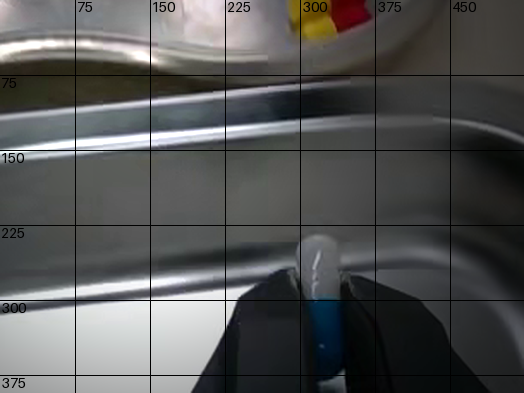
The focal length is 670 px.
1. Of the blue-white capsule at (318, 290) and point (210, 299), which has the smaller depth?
The blue-white capsule at (318, 290)
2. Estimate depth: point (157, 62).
About 13.5 cm
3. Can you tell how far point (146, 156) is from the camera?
About 11.6 cm
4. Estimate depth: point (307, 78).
About 13.3 cm
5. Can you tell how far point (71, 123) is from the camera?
About 11.9 cm
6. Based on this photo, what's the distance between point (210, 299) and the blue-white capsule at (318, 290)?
About 3.5 cm
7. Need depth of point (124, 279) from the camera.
About 12.9 cm
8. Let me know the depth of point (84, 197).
About 11.8 cm
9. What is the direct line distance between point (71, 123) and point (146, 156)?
About 1.5 cm
